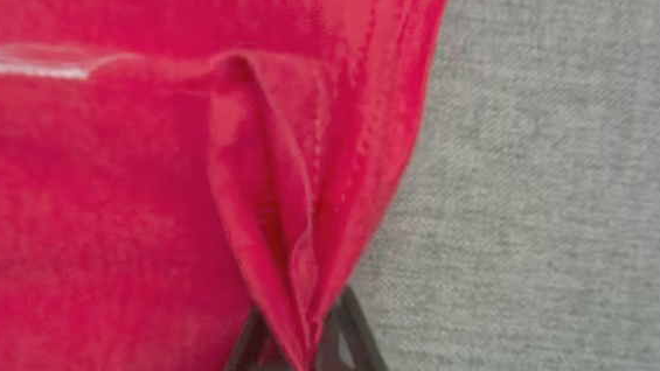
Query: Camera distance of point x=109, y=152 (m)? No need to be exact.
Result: 0.09
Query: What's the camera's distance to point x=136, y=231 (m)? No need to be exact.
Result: 0.09
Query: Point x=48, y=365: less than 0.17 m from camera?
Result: Yes.
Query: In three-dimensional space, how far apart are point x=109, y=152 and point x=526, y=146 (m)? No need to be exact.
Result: 0.07
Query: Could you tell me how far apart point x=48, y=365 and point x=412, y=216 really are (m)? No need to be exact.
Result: 0.07
